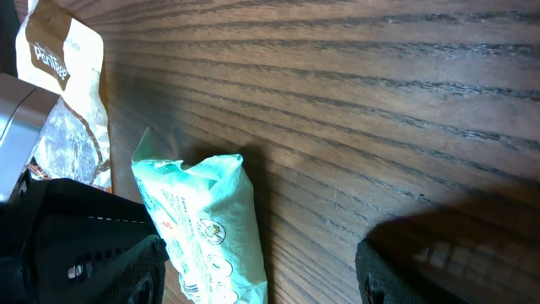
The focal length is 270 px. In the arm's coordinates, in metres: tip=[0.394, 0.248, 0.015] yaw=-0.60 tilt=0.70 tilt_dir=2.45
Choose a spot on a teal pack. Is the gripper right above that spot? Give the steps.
Teal pack: at (197, 197)
Going straight down, the gripper lands at: (305, 220)
Offset right in the image ≈ -0.042 m
Offset up in the image ≈ 0.004 m
Image right, in the arm's axes = (cos(yaw), sin(yaw)) = (cos(-0.60), sin(-0.60)) = (0.825, -0.565)
Image up, in the arm's axes = (-sin(yaw), cos(yaw)) = (0.565, 0.825)
Move = offset right * image right + offset up * image up = -0.042 * (0.825, -0.565) + 0.004 * (0.565, 0.825) = (-0.032, 0.027) m
New position = tip + move = (0.394, 0.248) + (-0.032, 0.027) = (0.362, 0.275) m
Length of the move = sqrt((-0.032)^2 + 0.027^2) = 0.042 m
Lined up (within 0.02 m)? 0.042 >= 0.02, so no
